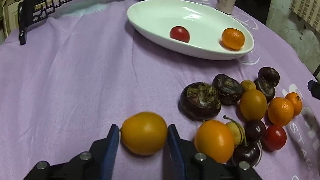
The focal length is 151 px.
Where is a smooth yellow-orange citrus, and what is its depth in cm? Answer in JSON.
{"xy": [144, 133], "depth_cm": 10.5}
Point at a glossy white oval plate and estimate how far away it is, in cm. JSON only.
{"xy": [154, 15], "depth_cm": 30.9}
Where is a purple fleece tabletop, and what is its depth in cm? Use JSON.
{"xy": [69, 81], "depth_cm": 17.5}
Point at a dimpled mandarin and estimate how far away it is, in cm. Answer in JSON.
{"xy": [233, 39], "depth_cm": 21.6}
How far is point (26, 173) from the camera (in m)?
0.095
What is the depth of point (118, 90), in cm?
16.9
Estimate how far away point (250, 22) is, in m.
0.392
